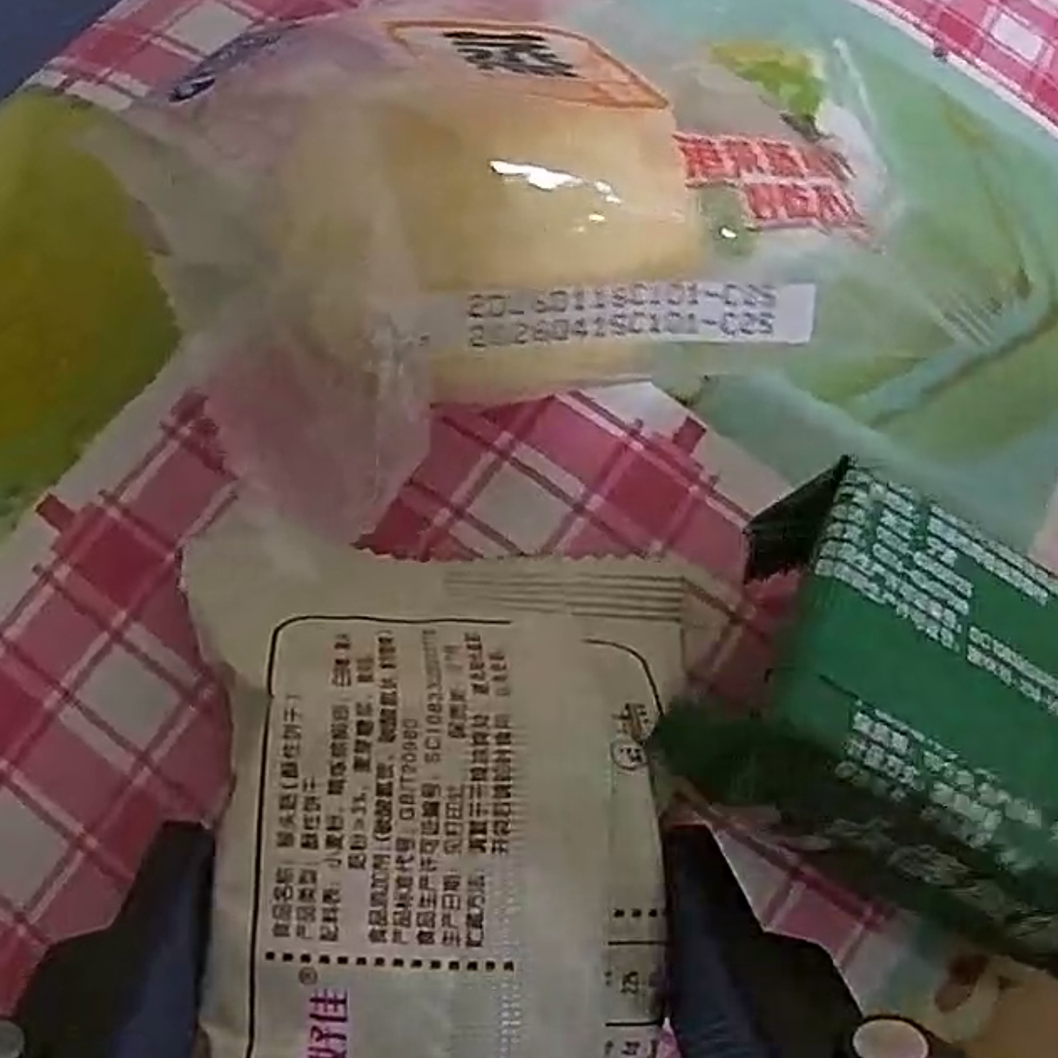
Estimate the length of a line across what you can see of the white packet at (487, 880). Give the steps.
True size ≈ 4.8 cm
Edge pixels: (217, 868), (661, 888)
Size in pixels = √((661 − 217)² + (888 − 868)²) = 444 px
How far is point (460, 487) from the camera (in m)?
0.142
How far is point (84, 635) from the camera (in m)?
0.134
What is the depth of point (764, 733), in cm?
10.2
